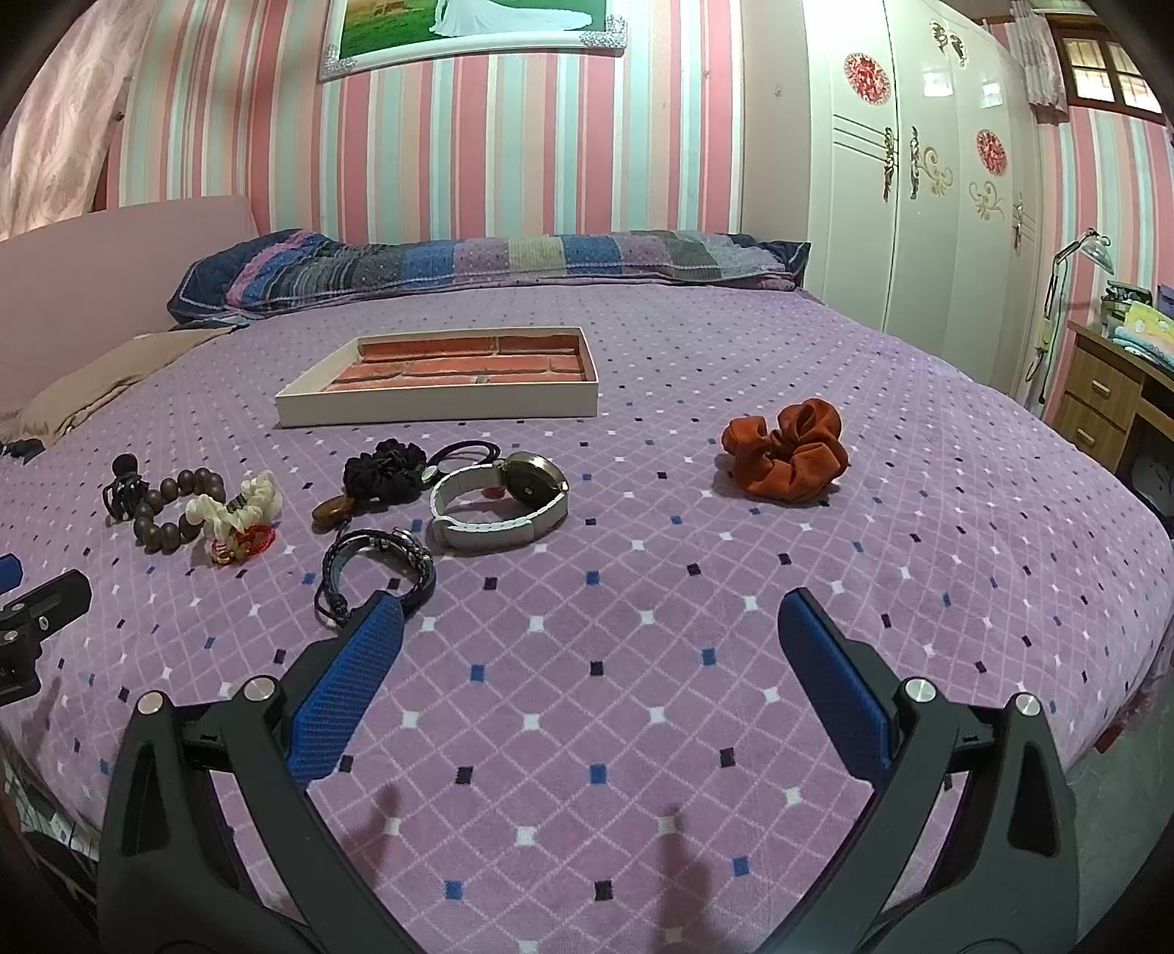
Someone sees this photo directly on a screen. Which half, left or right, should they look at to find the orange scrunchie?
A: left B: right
B
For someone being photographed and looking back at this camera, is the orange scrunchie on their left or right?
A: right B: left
B
